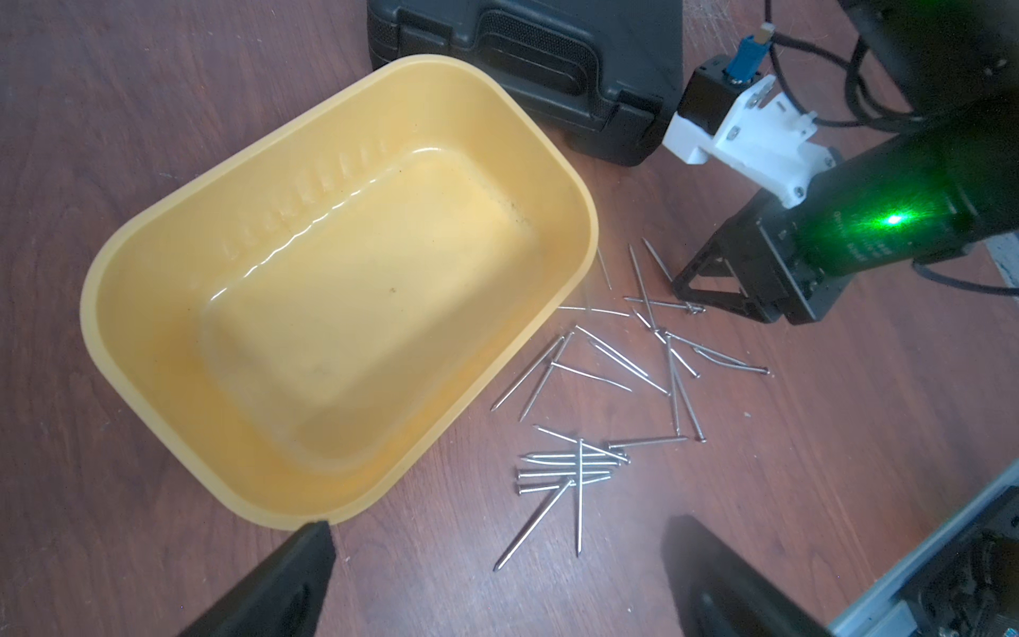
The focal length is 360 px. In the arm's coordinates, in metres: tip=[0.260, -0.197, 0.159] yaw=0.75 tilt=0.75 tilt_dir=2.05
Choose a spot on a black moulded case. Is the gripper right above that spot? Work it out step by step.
Black moulded case: at (551, 54)
Going straight down, the gripper lands at: (446, 469)
Error right in the image: about 0.064 m
Error up in the image: about 0.278 m
Image right, in the arm's axes = (cos(yaw), sin(yaw)) = (cos(0.75), sin(0.75)) = (0.732, 0.682)
Image up, in the arm's axes = (-sin(yaw), cos(yaw)) = (-0.682, 0.732)
Move = error right * image right + error up * image up = 0.064 * (0.732, 0.682) + 0.278 * (-0.682, 0.732) = (-0.143, 0.247) m
New position = tip + move = (0.260, -0.197) + (-0.143, 0.247) = (0.117, 0.050) m
Length of the move = sqrt((-0.143)^2 + 0.247^2) = 0.285 m
Lined up (within 0.02 m)? 0.285 >= 0.02, so no
